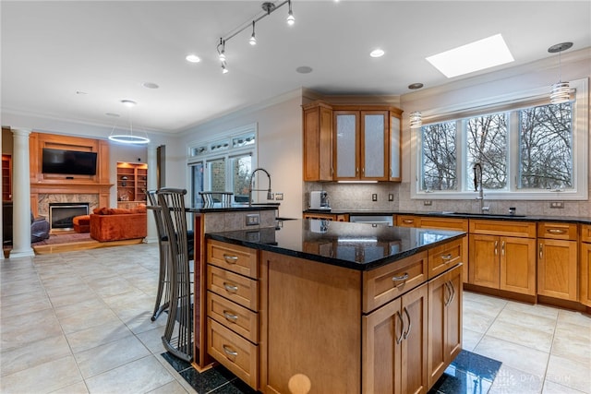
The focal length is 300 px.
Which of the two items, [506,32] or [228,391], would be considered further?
[506,32]

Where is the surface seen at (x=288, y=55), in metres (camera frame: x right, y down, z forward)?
(-0.08, -1.63, 3.45)

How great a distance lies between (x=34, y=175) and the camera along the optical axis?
28.0ft

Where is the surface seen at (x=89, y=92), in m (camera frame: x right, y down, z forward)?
(-3.22, -1.63, 4.64)

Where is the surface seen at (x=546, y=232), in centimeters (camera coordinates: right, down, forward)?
(253, 36, 301)

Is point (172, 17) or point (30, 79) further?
point (30, 79)

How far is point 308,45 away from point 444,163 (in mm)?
2638

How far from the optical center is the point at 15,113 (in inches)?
215

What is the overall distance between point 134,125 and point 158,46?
14.1 ft

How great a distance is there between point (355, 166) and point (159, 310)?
10.4 ft

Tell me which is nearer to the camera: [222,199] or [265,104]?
[265,104]

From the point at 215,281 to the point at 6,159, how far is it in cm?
1049

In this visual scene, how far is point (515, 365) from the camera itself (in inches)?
79.2

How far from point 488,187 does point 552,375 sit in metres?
2.61

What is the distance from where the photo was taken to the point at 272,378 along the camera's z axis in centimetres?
154

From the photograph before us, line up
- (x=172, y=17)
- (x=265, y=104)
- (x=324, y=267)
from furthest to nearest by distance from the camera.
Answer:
(x=265, y=104), (x=172, y=17), (x=324, y=267)

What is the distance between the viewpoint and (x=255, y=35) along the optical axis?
9.84 feet

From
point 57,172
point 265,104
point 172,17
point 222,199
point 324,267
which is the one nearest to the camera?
point 324,267

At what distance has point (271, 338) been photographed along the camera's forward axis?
5.04 feet

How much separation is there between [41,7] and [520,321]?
5.03 metres

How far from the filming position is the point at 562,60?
336cm

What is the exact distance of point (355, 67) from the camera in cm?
375

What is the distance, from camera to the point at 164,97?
4926mm
